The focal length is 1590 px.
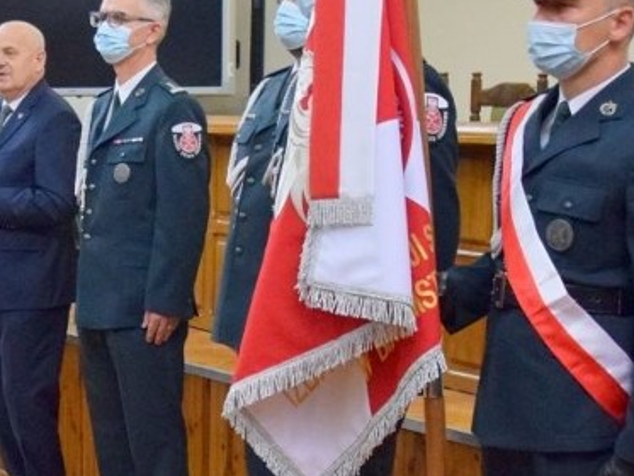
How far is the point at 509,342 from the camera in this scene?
259cm

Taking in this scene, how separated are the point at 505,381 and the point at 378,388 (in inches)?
10.5

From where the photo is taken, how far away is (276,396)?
283 cm

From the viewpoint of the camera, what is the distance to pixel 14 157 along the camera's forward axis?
185 inches

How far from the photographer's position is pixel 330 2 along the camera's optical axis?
2.52 m

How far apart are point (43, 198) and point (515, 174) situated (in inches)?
89.1

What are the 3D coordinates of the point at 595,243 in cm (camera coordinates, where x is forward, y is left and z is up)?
(250, -44, -1)

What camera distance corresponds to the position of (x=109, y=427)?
14.2ft

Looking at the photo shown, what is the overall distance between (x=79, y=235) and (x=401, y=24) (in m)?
2.00

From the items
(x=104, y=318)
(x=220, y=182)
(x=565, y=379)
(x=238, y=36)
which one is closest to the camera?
(x=565, y=379)

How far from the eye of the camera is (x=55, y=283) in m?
4.66

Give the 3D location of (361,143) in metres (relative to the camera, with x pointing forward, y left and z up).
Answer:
(2.51, -0.07, 0.15)

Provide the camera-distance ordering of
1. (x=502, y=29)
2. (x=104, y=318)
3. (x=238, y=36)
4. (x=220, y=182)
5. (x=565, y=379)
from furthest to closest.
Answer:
(x=238, y=36) > (x=502, y=29) > (x=220, y=182) > (x=104, y=318) > (x=565, y=379)

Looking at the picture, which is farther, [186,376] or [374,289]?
[186,376]

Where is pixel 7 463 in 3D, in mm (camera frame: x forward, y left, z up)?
(5064, 956, -700)

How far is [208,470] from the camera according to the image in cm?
471

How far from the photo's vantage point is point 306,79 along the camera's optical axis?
2858 millimetres

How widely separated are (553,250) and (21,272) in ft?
7.98

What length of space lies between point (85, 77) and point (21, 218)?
4.58 metres

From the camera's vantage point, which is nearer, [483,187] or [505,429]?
[505,429]

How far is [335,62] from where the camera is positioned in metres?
2.52

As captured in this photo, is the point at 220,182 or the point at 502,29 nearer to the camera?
the point at 220,182

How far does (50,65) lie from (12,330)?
4.73 metres
